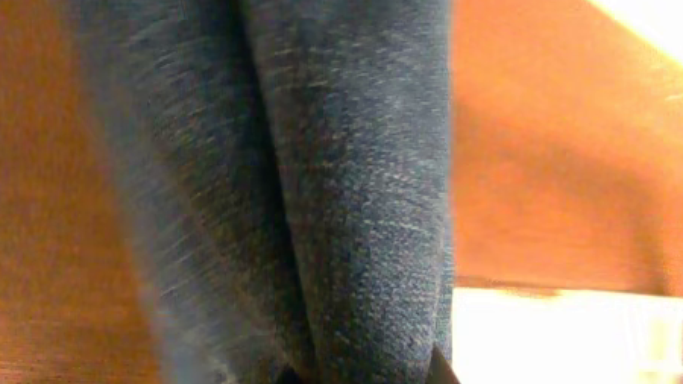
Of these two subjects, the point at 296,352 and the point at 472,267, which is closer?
the point at 296,352

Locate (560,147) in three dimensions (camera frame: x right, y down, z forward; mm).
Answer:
(198, -40, 432)

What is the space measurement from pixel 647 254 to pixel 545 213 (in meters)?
0.167

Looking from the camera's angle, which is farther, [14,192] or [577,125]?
[577,125]

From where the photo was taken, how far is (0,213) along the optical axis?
0.242m

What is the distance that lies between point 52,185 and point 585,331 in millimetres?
426

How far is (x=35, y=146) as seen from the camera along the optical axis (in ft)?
0.818

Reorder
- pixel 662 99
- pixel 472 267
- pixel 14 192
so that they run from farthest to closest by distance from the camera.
pixel 662 99 → pixel 472 267 → pixel 14 192

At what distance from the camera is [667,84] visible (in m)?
0.519

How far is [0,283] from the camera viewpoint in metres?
0.242

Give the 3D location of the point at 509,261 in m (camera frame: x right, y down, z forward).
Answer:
(0.139, 0.058, 0.398)

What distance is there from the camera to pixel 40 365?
0.248 m

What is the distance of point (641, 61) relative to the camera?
1.628 feet

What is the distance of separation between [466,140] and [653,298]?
30.0cm

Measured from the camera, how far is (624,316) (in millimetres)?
458

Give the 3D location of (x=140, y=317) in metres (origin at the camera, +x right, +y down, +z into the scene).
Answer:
(-0.107, 0.067, 0.269)

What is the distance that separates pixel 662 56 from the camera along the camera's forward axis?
1.696 ft

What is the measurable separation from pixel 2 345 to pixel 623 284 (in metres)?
0.499

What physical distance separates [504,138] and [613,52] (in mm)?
184

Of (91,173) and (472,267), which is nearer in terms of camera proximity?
(91,173)

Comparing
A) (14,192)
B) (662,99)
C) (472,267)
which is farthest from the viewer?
(662,99)

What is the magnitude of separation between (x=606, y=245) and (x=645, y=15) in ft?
0.766

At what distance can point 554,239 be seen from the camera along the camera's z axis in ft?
1.393
